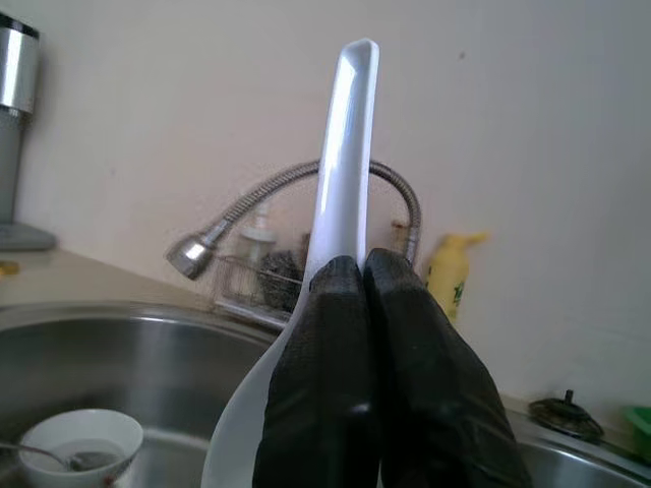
- The white spoon seen at column 345, row 153 and pixel column 445, row 267: which is further from the camera?
- Pixel column 445, row 267
- Which is closest to the camera between pixel column 442, row 44 and pixel column 94, row 258?
- Pixel column 442, row 44
- what is distance between the white spoon seen at column 345, row 153 and pixel column 38, row 163
- Around 95.3 cm
- Need the farther of pixel column 38, row 163 and pixel column 22, row 24 from the camera.
- Pixel column 38, row 163
- How far off is pixel column 136, row 379 from whoever took this picture?
- Around 53.1 cm
- Please compute the straight-line distance between pixel column 94, row 258 and pixel column 442, row 44.
- Around 71.5 cm
- dist pixel column 345, row 252 to pixel column 445, row 267?
- Around 42.0 cm
- Camera-to-pixel column 345, row 252 range?
- Around 11.1 cm
